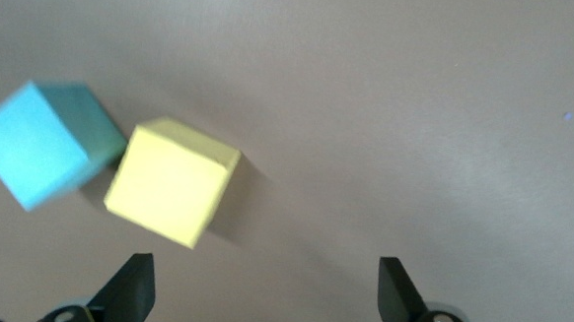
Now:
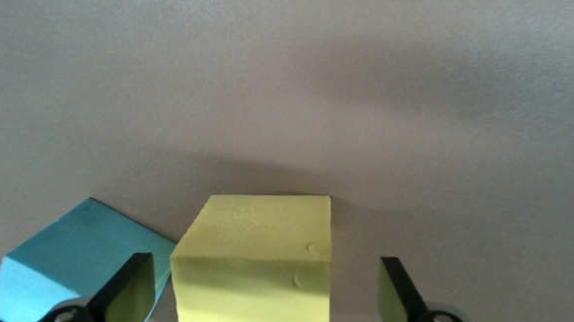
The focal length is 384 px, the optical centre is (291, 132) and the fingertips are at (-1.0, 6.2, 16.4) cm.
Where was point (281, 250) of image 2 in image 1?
[201, 153]
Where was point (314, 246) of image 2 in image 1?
[220, 159]
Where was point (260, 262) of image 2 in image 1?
[187, 152]
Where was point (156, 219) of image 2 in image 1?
[121, 118]
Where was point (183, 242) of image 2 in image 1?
[145, 128]
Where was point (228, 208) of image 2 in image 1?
[176, 127]
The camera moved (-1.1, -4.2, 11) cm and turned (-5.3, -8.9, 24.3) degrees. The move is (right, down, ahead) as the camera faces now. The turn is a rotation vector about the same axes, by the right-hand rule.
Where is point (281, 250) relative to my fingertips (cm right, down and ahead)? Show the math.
In image 1: (201, 153)
Lens distortion: small
With the camera's turn undone = (201, 153) rotated by (5.3, 8.9, -24.3) degrees = (269, 140)
Disparity in y = 140 − 250 = -110 px
Pixels from centre = 140 − 132 = 8 px
Depth = (focal length × move down − pixels from centre × move ahead) / disparity = (384 × (-4.2) − 8 × 11) / (-110) = (-1612.8 − 88) / (-110) = -1700.8 / (-110) = 15.5 cm
Right of the camera = (x − centre x) × depth / focal length = (281 − 291) × 15.5 / 384 = -0.4 cm
Down from the camera = (y − centre y) × depth / focal length = (250 − 132) × 15.5 / 384 = 4.8 cm
From the fingertips = (right, down, depth) − fingertips = (-0.4, 4.8, 15.5) − (-1.0, 6.2, 16.4) = (0.6, -1.4, -0.9) cm
If I closed now, would that point be between the fingertips? maybe
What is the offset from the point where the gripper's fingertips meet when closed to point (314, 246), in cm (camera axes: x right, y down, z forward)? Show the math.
In image 1: (220, 159)
Lens distortion: small
With the camera's turn undone = (220, 159) rotated by (5.3, 8.9, -24.3) degrees = (289, 138)
Disparity in y = 138 − 246 = -108 px
Pixels from centre = 138 − 132 = 6 px
Depth = (focal length × move down − pixels from centre × move ahead) / disparity = (384 × (-4.2) − 6 × 11) / (-108) = (-1612.8 − 66) / (-108) = -1678.8 / (-108) = 15.5 cm
Right of the camera = (x − centre x) × depth / focal length = (314 − 291) × 15.5 / 384 = 0.9 cm
Down from the camera = (y − centre y) × depth / focal length = (246 − 132) × 15.5 / 384 = 4.6 cm
From the fingertips = (right, down, depth) − fingertips = (0.9, 4.6, 15.5) − (-1.0, 6.2, 16.4) = (1.9, -1.6, -0.9) cm
If I closed now, would that point be between the fingertips? maybe
